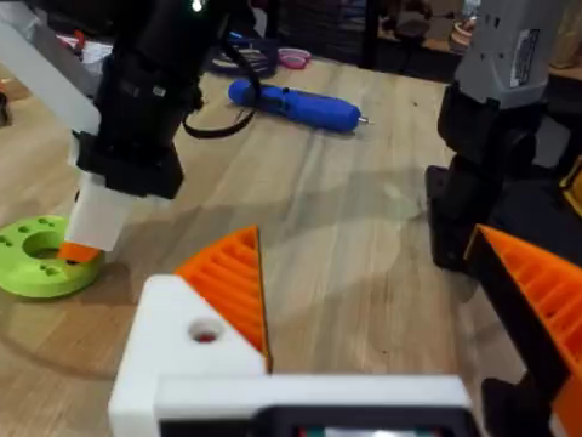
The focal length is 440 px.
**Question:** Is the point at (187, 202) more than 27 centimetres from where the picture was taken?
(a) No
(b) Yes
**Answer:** (b) Yes

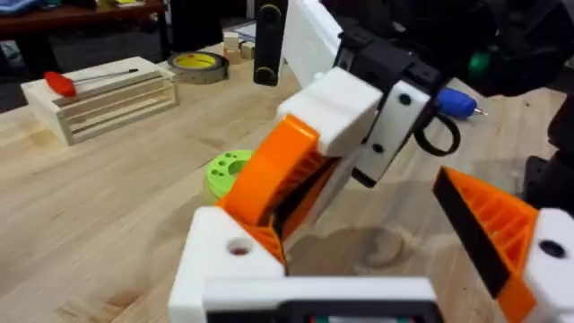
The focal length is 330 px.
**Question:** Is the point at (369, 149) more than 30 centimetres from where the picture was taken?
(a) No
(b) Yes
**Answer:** (a) No

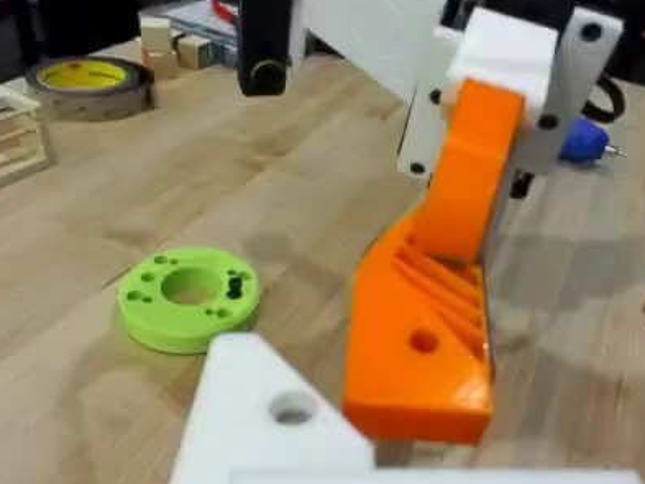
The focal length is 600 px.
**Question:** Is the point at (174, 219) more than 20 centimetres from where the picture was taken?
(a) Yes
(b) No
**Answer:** (a) Yes

